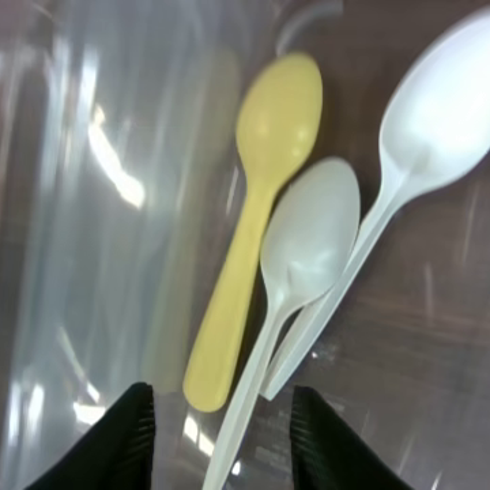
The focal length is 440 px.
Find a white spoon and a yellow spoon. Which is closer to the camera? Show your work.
White spoon: pixel (458, 94), depth ≈ 15.5 cm
Yellow spoon: pixel (278, 117), depth ≈ 18.0 cm
Compare the depths: 15.5 < 18.0
Answer: white spoon
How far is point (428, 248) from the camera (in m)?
0.17
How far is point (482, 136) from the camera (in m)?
0.15
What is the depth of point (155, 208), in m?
0.22
